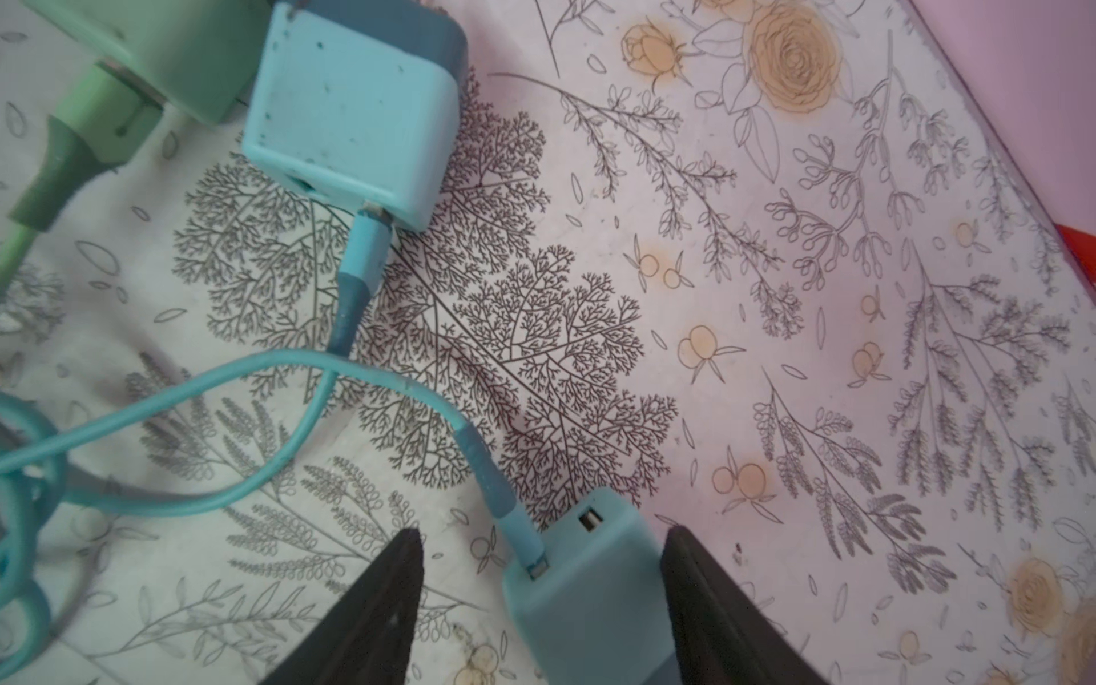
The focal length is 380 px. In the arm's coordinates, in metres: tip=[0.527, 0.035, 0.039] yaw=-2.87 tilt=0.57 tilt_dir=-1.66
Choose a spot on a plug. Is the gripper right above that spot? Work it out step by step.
Plug: at (355, 98)
Spot straight below the gripper: (534, 547)
Error right in the picture: about -0.043 m
Error up in the picture: about 0.101 m
Picture right, in the arm's axes = (cos(yaw), sin(yaw)) = (cos(-2.87), sin(-2.87)) = (-0.963, -0.268)
Picture up, in the arm's axes = (-sin(yaw), cos(yaw)) = (0.268, -0.963)
Move = error right * picture right + error up * picture up = -0.043 * (-0.963, -0.268) + 0.101 * (0.268, -0.963) = (0.068, -0.086) m
Target = tip + move = (0.527, 0.035) + (0.068, -0.086) = (0.595, -0.051) m
Distance to move = sqrt(0.068^2 + (-0.086)^2) = 0.110 m
Lined up (within 0.02 m)? 0.110 >= 0.02, so no
